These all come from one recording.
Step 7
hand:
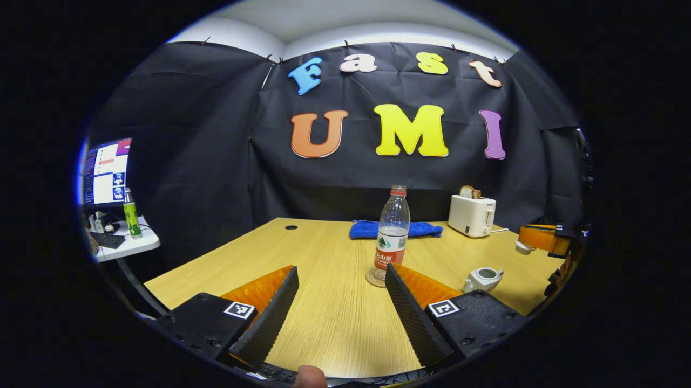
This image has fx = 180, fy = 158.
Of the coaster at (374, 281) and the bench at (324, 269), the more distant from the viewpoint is the bench.
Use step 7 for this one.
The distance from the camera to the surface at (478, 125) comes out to 579 mm.
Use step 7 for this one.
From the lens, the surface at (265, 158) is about 763 mm away.
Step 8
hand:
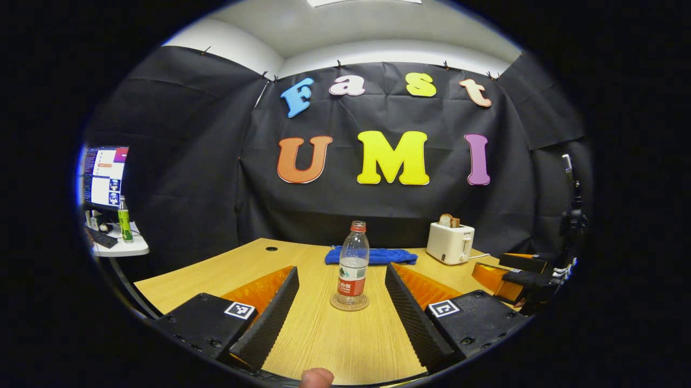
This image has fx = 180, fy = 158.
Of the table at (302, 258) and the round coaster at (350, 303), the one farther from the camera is the table.
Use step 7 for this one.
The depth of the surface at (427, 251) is 412 mm.
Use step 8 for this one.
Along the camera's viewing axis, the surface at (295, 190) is 761 mm out.
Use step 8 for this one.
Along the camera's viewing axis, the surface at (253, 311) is 61 mm out.
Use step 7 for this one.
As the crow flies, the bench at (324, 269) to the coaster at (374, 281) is 114 mm.
